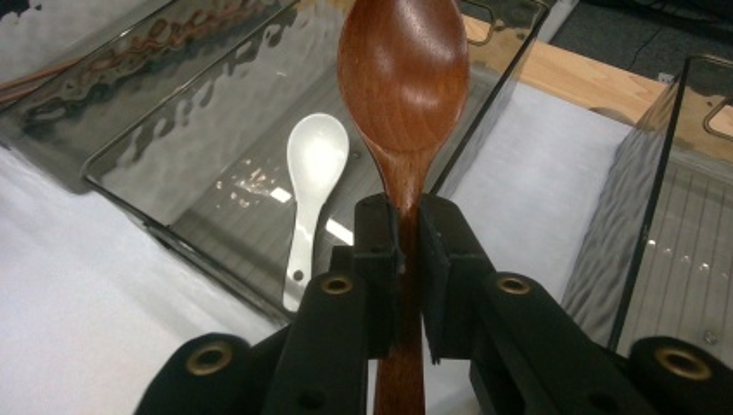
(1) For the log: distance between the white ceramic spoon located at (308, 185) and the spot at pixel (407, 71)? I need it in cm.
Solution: 15.9
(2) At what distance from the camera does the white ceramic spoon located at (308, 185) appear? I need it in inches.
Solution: 9.7
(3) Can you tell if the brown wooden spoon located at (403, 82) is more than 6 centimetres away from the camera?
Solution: yes
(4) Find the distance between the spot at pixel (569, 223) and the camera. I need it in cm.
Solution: 24.8
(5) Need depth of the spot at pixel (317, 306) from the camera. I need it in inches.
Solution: 2.6
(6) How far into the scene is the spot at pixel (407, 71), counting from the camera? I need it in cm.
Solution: 9.6
